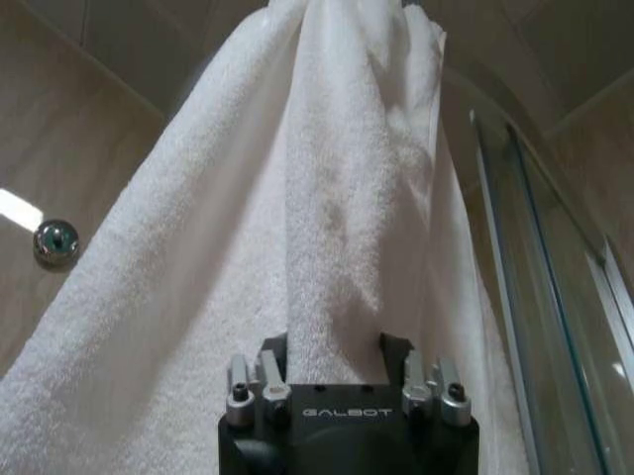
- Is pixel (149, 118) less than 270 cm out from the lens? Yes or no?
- yes
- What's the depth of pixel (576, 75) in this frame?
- 87.1 cm
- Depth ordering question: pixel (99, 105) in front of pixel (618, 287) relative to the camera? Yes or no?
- no
